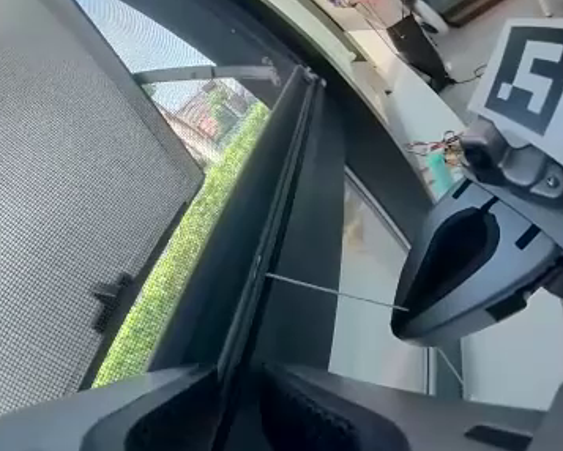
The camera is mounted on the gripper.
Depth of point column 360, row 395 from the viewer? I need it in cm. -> Approximately 6.4 cm
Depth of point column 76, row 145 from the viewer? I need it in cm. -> Approximately 33.5 cm
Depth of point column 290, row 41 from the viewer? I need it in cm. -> Approximately 38.3 cm
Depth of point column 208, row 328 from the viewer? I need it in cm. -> Approximately 10.0 cm
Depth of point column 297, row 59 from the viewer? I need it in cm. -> Approximately 38.9 cm
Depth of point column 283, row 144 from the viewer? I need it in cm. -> Approximately 17.8 cm
